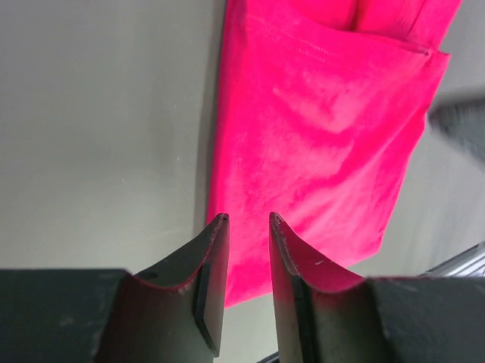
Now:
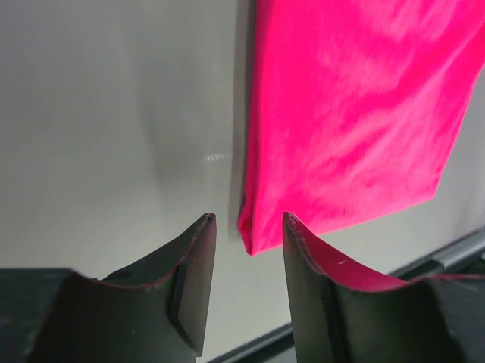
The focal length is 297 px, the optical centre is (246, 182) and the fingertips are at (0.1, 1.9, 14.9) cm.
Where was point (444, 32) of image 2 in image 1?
[378, 126]
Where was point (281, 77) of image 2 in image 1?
[236, 170]
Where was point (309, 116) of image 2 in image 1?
[261, 198]
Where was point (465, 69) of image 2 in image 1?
[400, 151]
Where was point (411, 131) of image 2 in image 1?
[353, 201]
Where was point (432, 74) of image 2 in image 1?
[370, 158]
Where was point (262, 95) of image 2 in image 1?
[220, 184]
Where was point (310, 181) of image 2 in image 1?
[262, 248]
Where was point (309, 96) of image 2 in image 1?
[261, 183]
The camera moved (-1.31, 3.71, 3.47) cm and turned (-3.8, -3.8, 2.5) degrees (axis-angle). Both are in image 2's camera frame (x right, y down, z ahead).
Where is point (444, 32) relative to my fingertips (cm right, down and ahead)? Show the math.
In image 1: (378, 126)
Lens distortion: small
Corrected for the turn = (378, 126) rotated by (3.8, 3.8, -2.5) degrees = (402, 97)
Disparity in y = 97 - 32 = 65 px
Pixels from centre = 97 - 182 = -85 px
Depth = (focal length * move down - pixels from centre * move ahead) / disparity = (297 * 3.71 - (-85) * 3.47) / 65 = (1101.87 - (-294.95)) / 65 = 1396.82 / 65 = 21.5 cm
Right of the camera: about 14.6 cm
Down from the camera: about -11.0 cm
From the fingertips = (right, down, depth) - fingertips = (14.6, -11.0, 21.5) - (0.1, 1.9, 14.9) = (14.5, -12.9, 6.6) cm
Between the fingers? no
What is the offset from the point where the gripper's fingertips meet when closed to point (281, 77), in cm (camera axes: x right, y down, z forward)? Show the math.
In image 1: (236, 170)
Lens distortion: small
Corrected for the turn = (236, 170) rotated by (3.8, 3.8, -2.5) degrees = (255, 150)
Disparity in y = 150 - 77 = 73 px
Pixels from centre = 150 - 182 = -32 px
Depth = (focal length * move down - pixels from centre * move ahead) / disparity = (297 * 3.71 - (-32) * 3.47) / 73 = (1101.87 - (-111.04)) / 73 = 1212.91 / 73 = 16.6 cm
Right of the camera = (x - centre x) * depth / focal length = (281 - 246) * 16.6 / 297 = 2.0 cm
Down from the camera = (y - centre y) * depth / focal length = (77 - 182) * 16.6 / 297 = -5.9 cm
From the fingertips = (right, down, depth) - fingertips = (2.0, -5.9, 16.6) - (0.1, 1.9, 14.9) = (1.9, -7.8, 1.7) cm
Between the fingers? no
